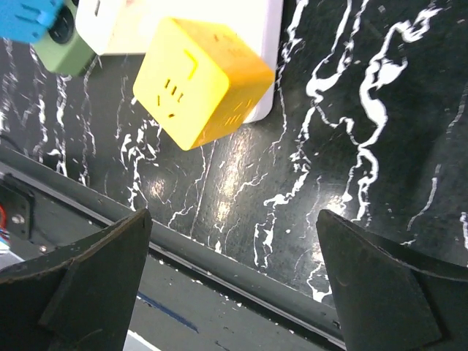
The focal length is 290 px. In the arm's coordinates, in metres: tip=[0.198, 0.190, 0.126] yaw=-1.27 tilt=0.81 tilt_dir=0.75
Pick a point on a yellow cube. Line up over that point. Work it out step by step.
Yellow cube: pixel (201, 81)
Going straight down, the gripper lands at: (288, 181)
Error right in the image ≈ -0.026 m
Error up in the image ≈ 0.072 m
Image right, in the arm's axes = (cos(yaw), sin(yaw)) = (cos(-1.27), sin(-1.27)) = (0.296, -0.955)
Image up, in the arm's axes = (-sin(yaw), cos(yaw)) = (0.955, 0.296)
Move = error right × image right + error up × image up = -0.026 × (0.296, -0.955) + 0.072 × (0.955, 0.296) = (0.061, 0.046) m
Target = tip + move = (0.198, 0.190) + (0.061, 0.046) = (0.259, 0.236) m
Length of the move = √(0.061² + 0.046²) = 0.076 m
Lined up before the move (within 0.02 m)? 0.076 ≥ 0.02, so no
